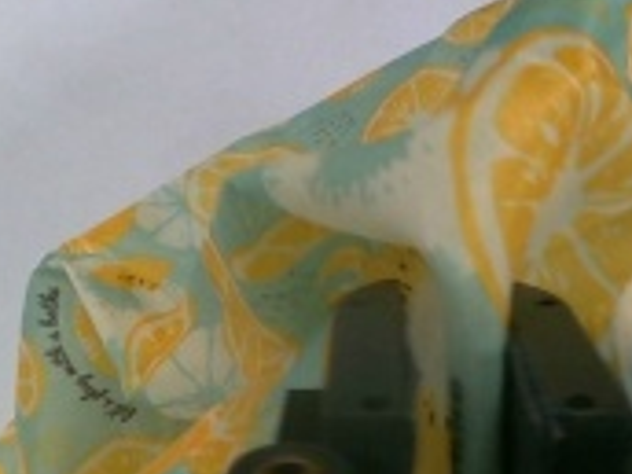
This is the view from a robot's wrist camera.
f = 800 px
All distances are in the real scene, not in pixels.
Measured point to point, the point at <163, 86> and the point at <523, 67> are 30 cm apart.
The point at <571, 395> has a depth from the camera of 8 cm.
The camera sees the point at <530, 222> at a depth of 11 cm.
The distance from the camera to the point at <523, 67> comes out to 11 cm.
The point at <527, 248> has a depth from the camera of 11 cm.
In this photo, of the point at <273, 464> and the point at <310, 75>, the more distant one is the point at <310, 75>.
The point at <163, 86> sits 38 cm from the camera.
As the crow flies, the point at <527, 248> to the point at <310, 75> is 32 cm.
